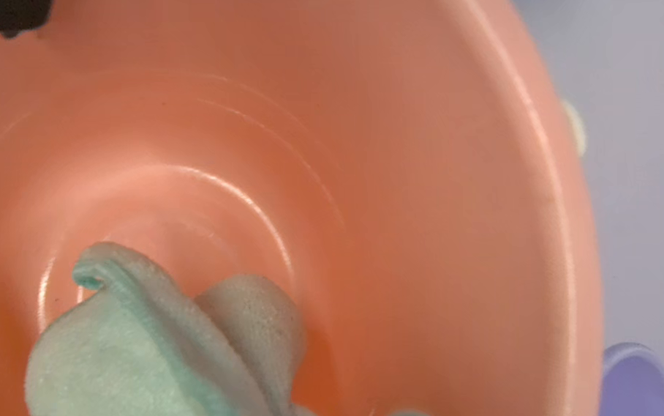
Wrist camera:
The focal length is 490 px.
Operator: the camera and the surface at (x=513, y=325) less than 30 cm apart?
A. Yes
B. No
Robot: A.
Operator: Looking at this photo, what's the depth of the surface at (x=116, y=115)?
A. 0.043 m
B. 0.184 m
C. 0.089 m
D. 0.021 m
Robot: B.
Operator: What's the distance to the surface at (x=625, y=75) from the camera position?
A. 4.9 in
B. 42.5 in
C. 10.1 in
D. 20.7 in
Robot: D.
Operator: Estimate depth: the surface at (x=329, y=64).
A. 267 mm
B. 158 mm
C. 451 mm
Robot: B.
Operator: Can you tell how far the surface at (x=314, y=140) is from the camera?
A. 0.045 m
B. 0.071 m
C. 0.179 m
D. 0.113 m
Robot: C.
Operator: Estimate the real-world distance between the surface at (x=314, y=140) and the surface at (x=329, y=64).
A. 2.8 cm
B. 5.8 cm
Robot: A.
